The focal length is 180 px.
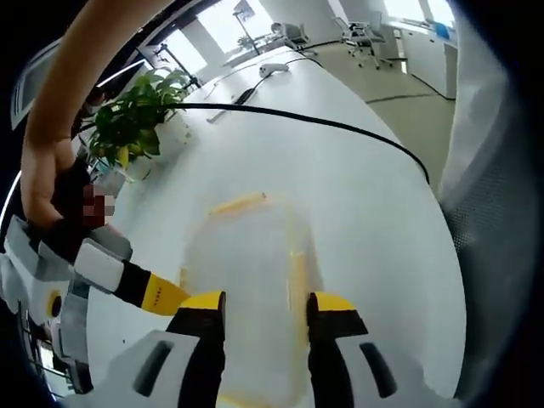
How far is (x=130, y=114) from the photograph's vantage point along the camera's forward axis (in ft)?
1.117

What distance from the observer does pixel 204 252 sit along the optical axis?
0.844 feet

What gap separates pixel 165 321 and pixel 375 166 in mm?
400

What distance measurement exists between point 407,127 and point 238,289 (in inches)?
68.17

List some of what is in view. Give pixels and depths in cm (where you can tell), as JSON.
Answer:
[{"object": "white worktop", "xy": [357, 195], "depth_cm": 19.8}, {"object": "leafy green potted plant", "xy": [136, 119], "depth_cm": 35.9}, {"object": "yellow latch", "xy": [239, 204], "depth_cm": 27.5}, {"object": "black cable", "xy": [323, 123]}]

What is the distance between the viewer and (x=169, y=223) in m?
0.342

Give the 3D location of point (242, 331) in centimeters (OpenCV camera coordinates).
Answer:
(-3.1, 13.9, 17.2)

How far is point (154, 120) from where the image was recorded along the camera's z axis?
0.405 m

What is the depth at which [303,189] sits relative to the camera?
237 millimetres

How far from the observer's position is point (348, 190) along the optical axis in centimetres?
20.7

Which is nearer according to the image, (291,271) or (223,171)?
(291,271)

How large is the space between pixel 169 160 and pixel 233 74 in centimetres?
92.9

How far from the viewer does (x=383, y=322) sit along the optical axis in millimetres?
119

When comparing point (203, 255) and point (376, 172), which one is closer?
point (376, 172)

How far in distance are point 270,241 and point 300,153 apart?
14.9 cm

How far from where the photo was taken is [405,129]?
1.094 meters

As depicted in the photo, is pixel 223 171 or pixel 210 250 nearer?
pixel 210 250

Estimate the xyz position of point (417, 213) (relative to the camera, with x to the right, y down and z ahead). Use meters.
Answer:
(0.167, 0.004, 0.151)
